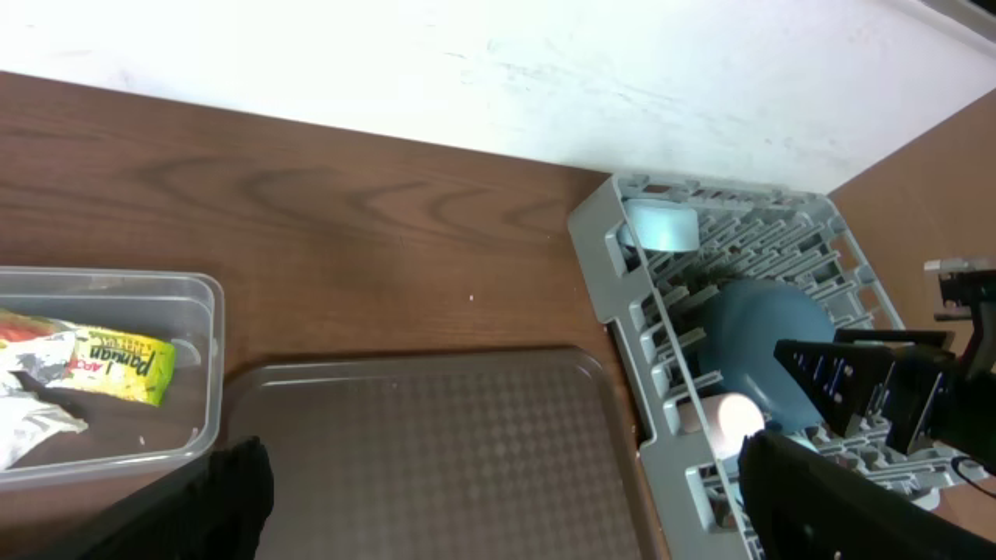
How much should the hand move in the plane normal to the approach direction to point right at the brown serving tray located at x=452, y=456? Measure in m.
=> left 0.048, down 0.296
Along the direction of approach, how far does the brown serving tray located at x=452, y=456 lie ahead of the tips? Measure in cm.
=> 29.3
